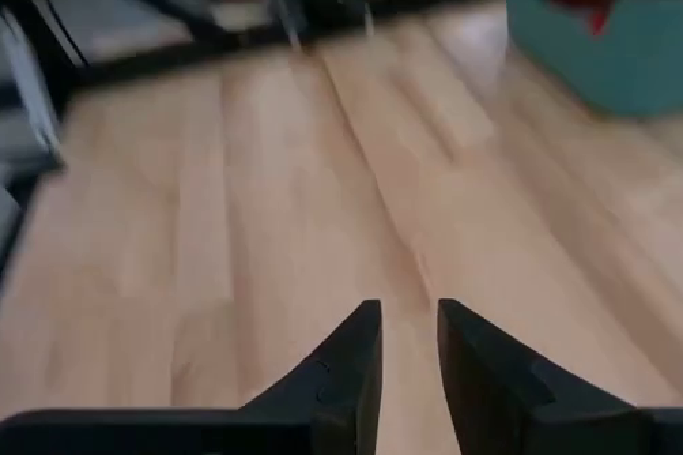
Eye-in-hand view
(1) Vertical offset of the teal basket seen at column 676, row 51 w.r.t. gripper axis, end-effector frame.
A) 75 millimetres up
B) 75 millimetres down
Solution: A) 75 millimetres up
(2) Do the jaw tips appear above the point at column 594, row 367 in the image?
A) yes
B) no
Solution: A) yes
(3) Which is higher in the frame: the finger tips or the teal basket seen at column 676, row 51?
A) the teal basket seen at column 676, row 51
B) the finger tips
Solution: A) the teal basket seen at column 676, row 51
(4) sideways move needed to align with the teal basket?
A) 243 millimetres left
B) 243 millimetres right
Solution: B) 243 millimetres right
